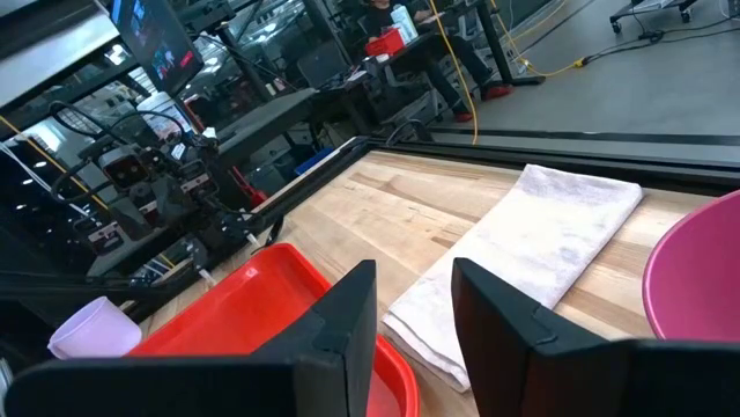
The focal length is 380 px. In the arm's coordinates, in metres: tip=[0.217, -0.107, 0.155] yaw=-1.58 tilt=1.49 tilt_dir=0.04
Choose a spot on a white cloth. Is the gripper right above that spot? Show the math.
White cloth: pixel (535, 241)
Going straight down, the gripper lands: below the picture
Offset right in the picture: about 0.060 m
Offset up in the picture: about 0.198 m
Picture right, in the arm's axes = (cos(yaw), sin(yaw)) = (cos(-1.58), sin(-1.58)) = (-0.009, -1.000)
Picture up, in the arm's axes = (-sin(yaw), cos(yaw)) = (1.000, -0.009)
Move = offset right * picture right + offset up * picture up = 0.060 * (-0.009, -1.000) + 0.198 * (1.000, -0.009) = (0.197, -0.062) m
New position = tip + move = (0.217, -0.107) + (0.197, -0.062) = (0.414, -0.169) m
Distance to move = sqrt(0.197^2 + (-0.062)^2) = 0.207 m
Lined up (within 0.02 m)? 0.207 >= 0.02, so no
